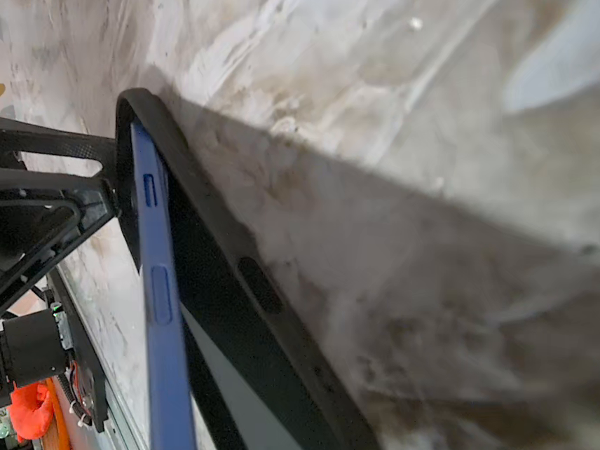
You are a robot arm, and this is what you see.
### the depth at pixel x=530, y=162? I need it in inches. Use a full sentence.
Pixel x=530, y=162 lies at roughly 3.1 in from the camera.

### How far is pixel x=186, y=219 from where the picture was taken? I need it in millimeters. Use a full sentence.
The estimated depth of pixel x=186, y=219 from the camera is 141 mm.

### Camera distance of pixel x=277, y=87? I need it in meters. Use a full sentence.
Relative to the camera, pixel x=277, y=87 sits at a depth of 0.118 m.

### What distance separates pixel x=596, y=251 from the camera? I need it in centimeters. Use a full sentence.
Pixel x=596, y=251 has a depth from the camera of 7.4 cm.

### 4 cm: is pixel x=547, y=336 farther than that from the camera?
Yep.

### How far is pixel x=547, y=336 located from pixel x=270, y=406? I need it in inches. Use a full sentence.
The 3D distance between pixel x=547, y=336 and pixel x=270, y=406 comes to 2.6 in.

